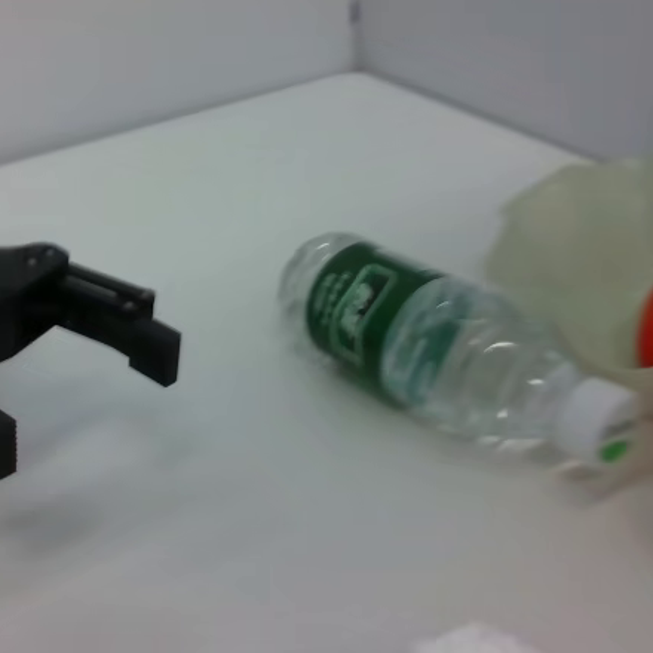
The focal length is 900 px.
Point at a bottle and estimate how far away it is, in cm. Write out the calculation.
Location: (429, 337)
Edges: (297, 252), (617, 459)
Size in the image = √((617 − 297)² + (459 − 252)²) = 381 px
Real size ≈ 17.7 cm
Distance = focal length × real size / size in the image = 900 × 17.7 / 381 = 41.8 cm
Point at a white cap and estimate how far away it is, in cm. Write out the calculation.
Location: (594, 429)
Edges: (584, 461), (610, 381)
Size in the image = √((610 − 584)² + (461 − 381)²) = 84 px
Real size ≈ 3.2 cm
Distance = focal length × real size / size in the image = 900 × 3.2 / 84 = 34.3 cm
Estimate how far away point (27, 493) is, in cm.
40.6
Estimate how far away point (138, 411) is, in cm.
44.7
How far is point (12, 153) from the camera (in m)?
0.793
